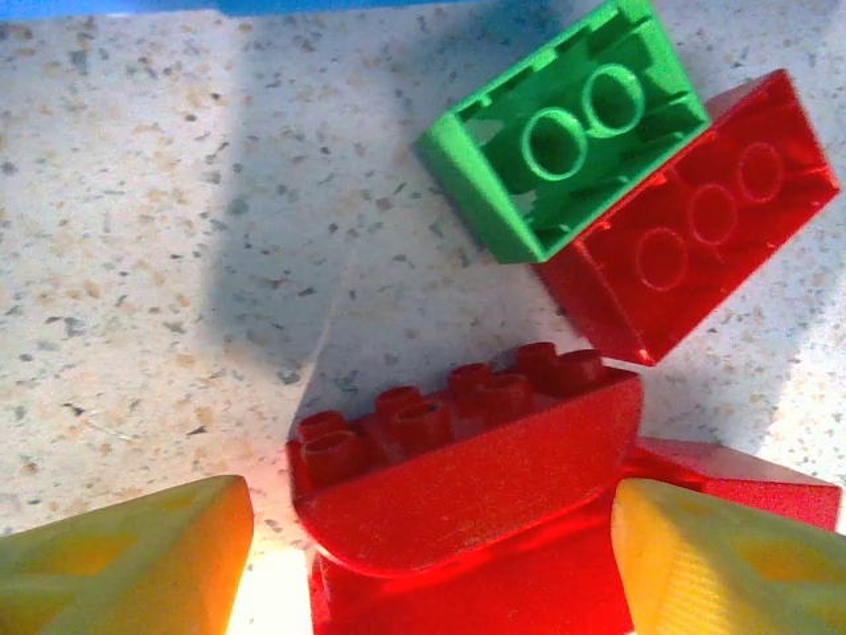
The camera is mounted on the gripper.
Would moving right or moving left take the gripper away from the green brick @ (550,144)?
Options: right | left
left
Which sideways direction, as seen in the image, moves the gripper away from the red lego @ (641,277)?
Options: left | right
left
which way does the green brick @ (550,144) move in the image to get to the red lego @ (641,277), up or down?
Options: down | up
down
Does 8 centimetres of forward motion overshoot the green brick @ (550,144), in terms of where the gripper's fingertips end up?
Options: Yes | No
Yes
